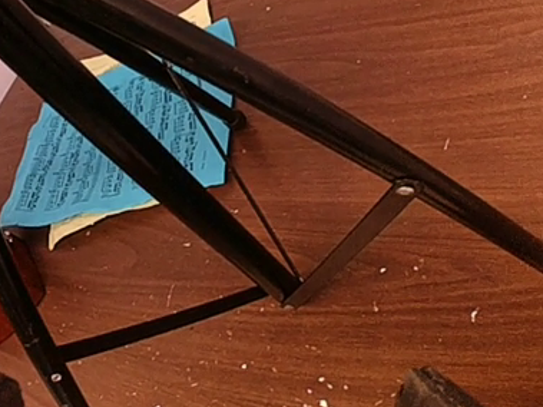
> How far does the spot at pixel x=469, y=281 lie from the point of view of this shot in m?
0.278 m
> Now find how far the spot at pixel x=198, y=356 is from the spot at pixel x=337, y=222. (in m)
0.134 m
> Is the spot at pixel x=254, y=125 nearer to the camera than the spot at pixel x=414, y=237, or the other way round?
the spot at pixel x=414, y=237
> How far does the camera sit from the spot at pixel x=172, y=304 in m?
0.361 m
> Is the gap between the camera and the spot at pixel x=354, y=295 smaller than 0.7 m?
yes
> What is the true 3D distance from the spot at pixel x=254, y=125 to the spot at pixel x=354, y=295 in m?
0.186 m
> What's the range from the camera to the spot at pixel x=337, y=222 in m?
0.338 m
